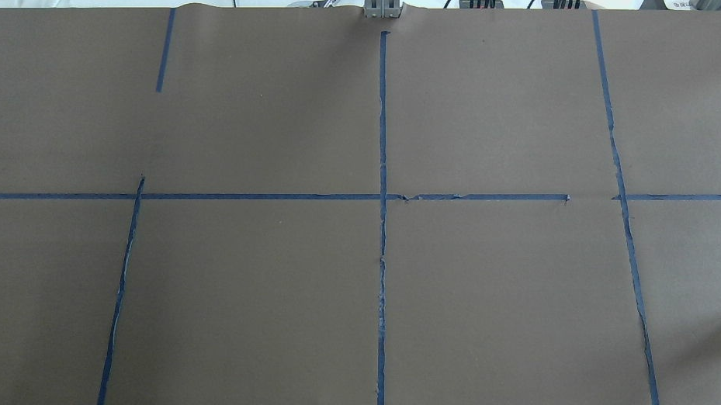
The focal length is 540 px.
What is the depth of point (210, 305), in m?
0.830
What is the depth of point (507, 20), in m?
1.033
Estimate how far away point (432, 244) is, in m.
0.871
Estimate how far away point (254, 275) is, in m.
0.851
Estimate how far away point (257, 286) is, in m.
0.845
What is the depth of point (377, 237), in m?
0.871
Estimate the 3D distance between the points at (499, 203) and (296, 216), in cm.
33.9
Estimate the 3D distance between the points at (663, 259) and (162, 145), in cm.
85.8
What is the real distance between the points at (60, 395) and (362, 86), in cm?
69.5
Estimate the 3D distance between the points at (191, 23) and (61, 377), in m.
0.665
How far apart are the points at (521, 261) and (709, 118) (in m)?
0.455
